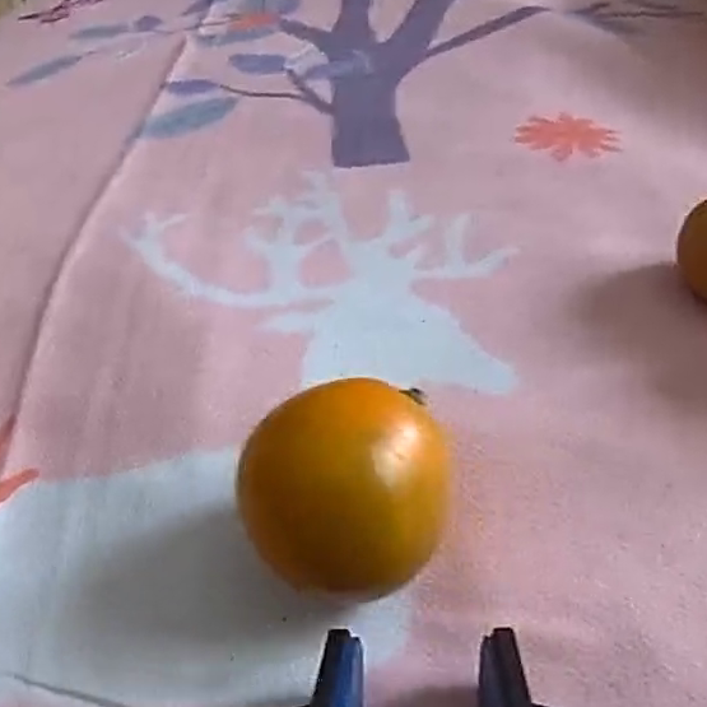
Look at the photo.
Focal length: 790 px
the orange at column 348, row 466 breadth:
0.033 m
